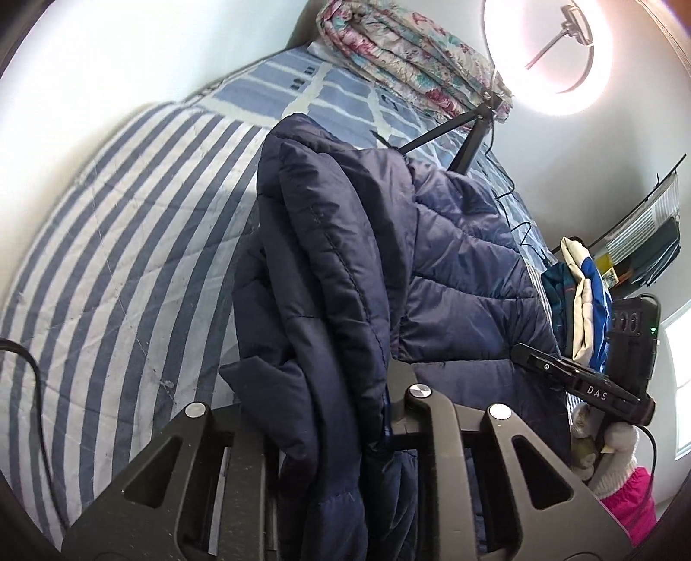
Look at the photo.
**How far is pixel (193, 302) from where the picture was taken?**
5.6 inches.

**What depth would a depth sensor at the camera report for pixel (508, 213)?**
24.8 inches.

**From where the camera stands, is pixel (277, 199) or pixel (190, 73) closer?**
Pixel (277, 199).

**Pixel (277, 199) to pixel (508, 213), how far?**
28.7 inches.

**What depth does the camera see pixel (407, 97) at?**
29.1 inches.

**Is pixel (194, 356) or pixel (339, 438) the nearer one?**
Pixel (339, 438).

